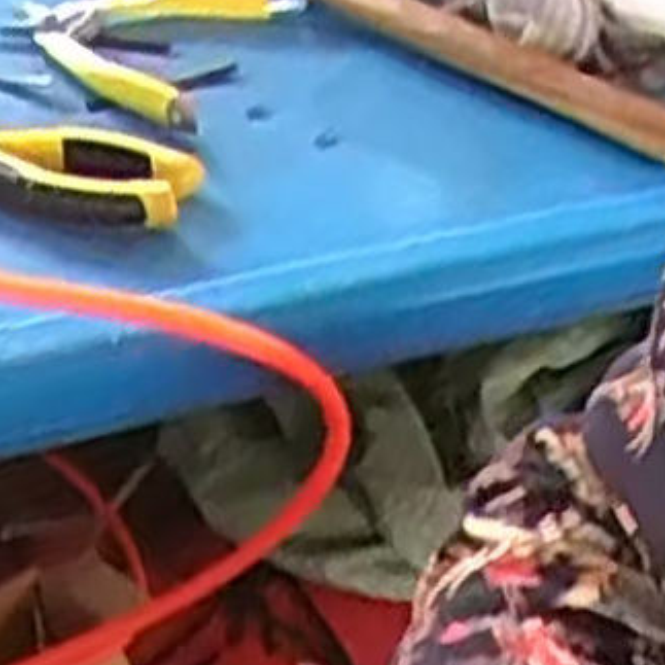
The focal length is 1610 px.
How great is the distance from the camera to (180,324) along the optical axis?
21.41 inches

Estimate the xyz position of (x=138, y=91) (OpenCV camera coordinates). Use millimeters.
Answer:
(-82, -102, 678)

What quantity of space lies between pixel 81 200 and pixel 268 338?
0.097 meters

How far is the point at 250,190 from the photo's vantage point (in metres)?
0.622

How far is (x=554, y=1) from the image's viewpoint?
2.248 ft

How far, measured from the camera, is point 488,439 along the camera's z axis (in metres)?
1.145

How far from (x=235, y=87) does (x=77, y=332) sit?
0.191 m

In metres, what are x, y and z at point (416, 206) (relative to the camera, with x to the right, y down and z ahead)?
(0.032, -0.048, 0.620)

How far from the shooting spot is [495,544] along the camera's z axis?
1.153ft

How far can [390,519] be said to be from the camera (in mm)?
1115

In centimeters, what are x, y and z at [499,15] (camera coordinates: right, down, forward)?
(7.4, -14.1, 72.0)

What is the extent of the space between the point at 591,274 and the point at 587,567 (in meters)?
0.306

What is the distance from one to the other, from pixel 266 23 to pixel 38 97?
0.127 meters

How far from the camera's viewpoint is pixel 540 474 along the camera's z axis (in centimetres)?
36.1

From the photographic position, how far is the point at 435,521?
3.668ft

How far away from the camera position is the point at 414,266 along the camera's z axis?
0.600 metres
